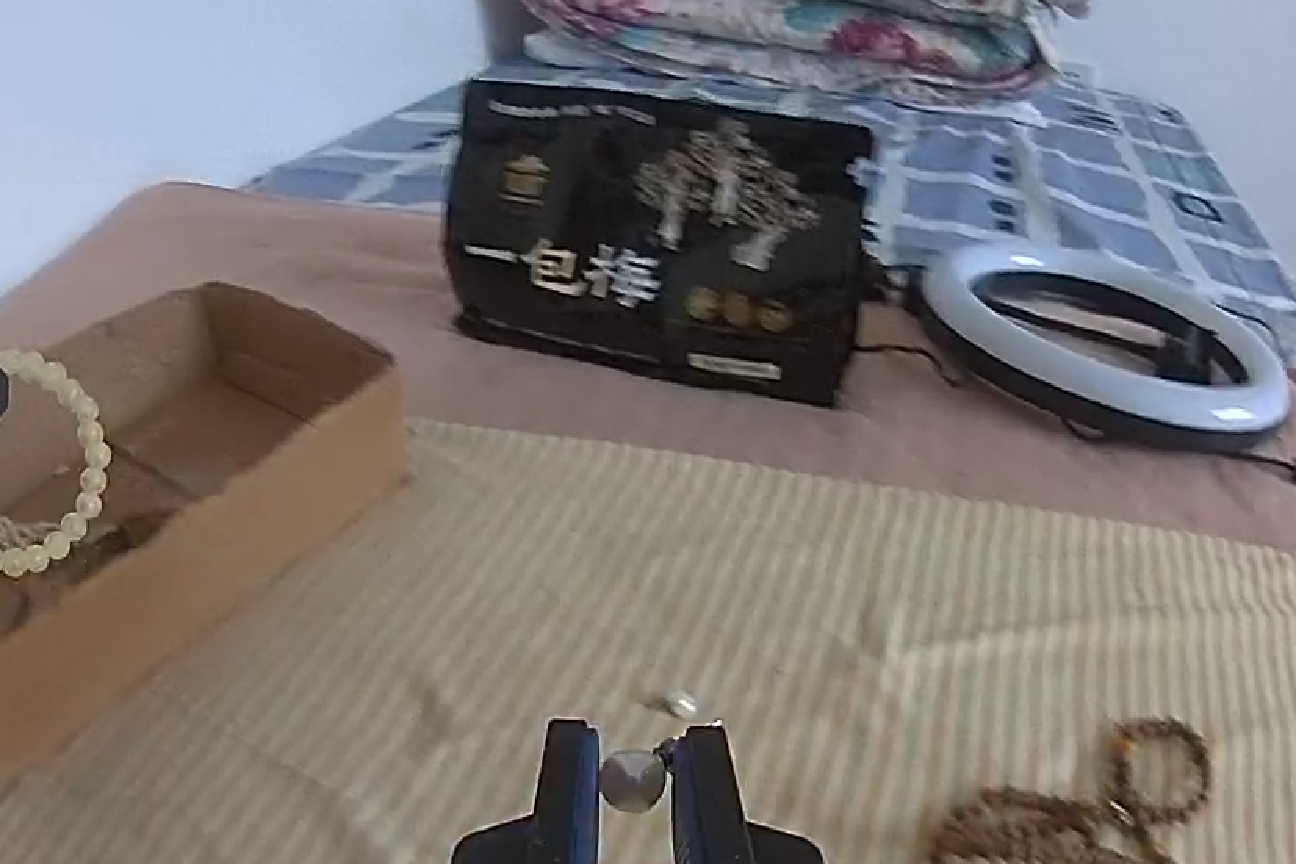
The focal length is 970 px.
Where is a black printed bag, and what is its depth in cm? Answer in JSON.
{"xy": [661, 257], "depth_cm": 50.5}
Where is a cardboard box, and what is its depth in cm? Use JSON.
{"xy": [282, 487], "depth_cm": 37.1}
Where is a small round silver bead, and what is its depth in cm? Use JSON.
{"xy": [634, 777], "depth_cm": 12.5}
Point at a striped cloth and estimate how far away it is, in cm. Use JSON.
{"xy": [331, 817], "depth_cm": 29.8}
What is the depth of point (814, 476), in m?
0.44
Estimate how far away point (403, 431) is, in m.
0.43
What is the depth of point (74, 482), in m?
0.44
